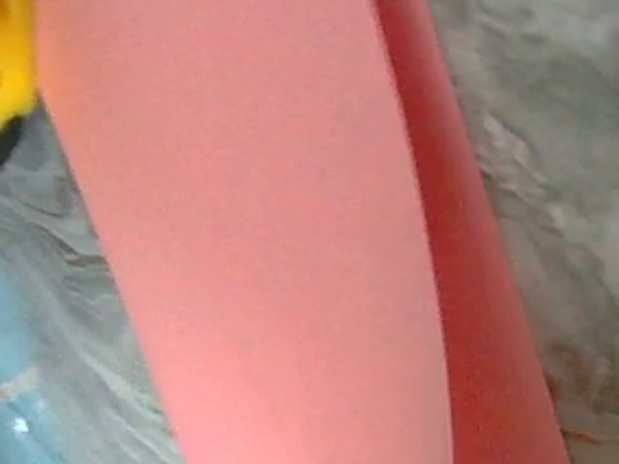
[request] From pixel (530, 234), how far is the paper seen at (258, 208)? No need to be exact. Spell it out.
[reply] four centimetres
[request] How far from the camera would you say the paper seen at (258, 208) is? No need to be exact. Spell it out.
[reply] eleven centimetres
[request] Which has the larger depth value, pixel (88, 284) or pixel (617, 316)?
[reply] pixel (88, 284)
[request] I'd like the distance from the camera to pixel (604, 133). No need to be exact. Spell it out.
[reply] six centimetres
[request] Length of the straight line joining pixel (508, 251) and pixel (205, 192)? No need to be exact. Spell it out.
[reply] five centimetres
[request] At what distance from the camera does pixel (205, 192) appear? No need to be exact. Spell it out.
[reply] twelve centimetres
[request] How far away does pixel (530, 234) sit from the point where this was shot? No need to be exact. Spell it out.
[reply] seven centimetres
